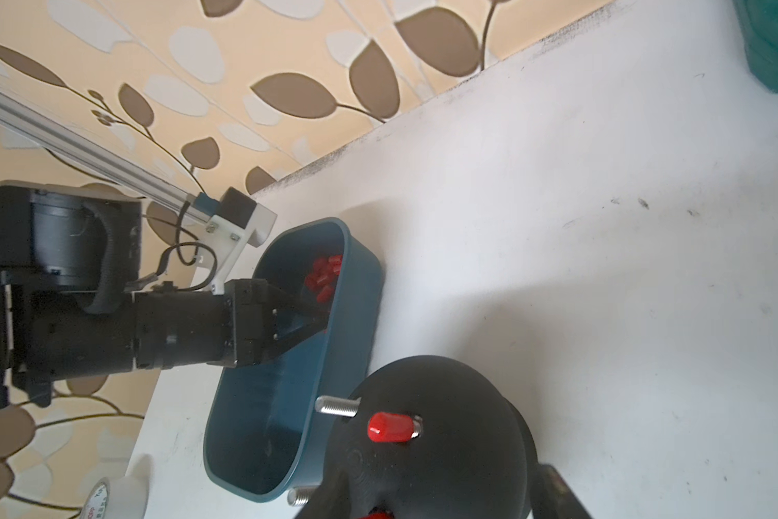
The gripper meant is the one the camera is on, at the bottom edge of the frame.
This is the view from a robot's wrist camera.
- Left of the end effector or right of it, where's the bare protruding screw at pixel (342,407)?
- Left
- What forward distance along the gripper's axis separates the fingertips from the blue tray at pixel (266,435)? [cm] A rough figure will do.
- Approximately 22 cm
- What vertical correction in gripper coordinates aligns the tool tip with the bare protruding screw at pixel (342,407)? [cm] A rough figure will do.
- 5 cm down
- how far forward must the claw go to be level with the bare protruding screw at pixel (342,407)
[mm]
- Approximately 77 mm
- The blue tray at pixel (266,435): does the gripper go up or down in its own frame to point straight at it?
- Down
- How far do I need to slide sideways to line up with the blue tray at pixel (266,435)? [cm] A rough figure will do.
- 19 cm left
